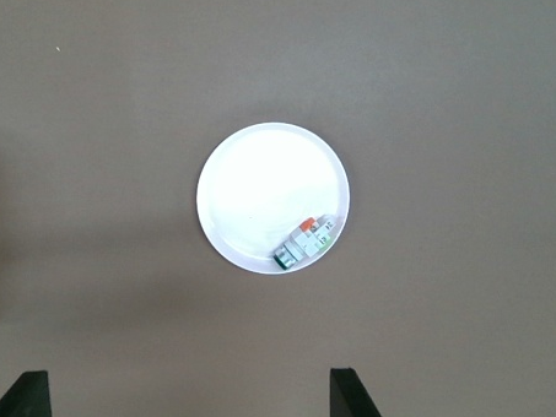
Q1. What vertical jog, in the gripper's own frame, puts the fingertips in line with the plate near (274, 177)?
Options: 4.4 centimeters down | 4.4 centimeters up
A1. 4.4 centimeters up

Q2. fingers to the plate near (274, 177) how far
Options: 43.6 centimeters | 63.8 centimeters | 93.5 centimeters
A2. 43.6 centimeters

